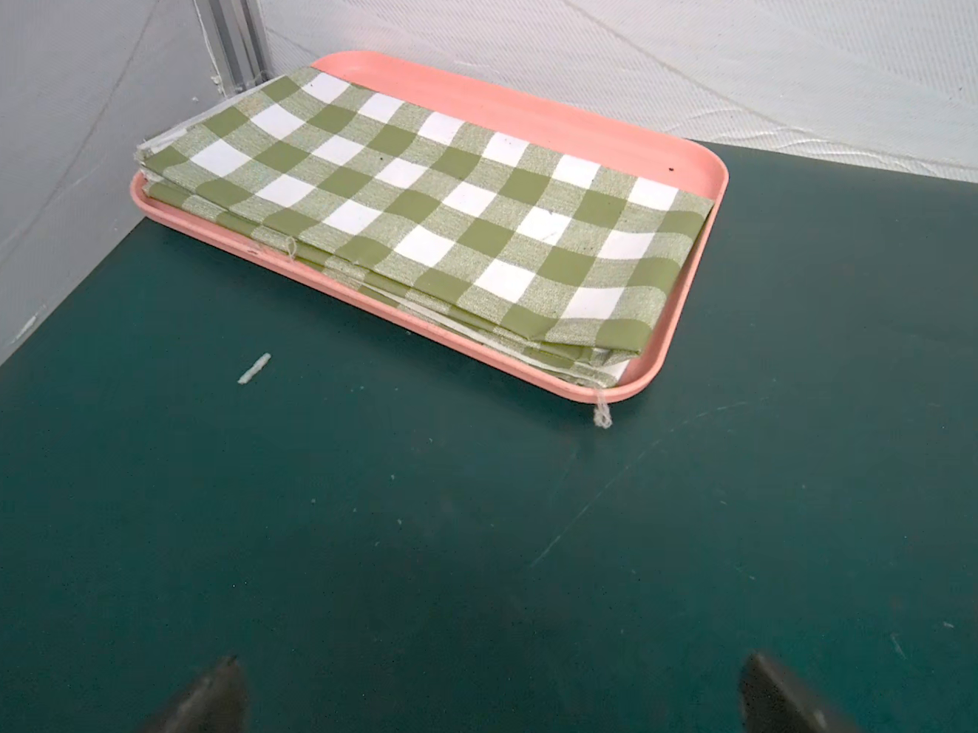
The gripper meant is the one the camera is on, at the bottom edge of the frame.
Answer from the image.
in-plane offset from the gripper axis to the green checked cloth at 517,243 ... right by 1.2 centimetres and up by 4.5 centimetres
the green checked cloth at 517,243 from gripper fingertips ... 21.1 centimetres
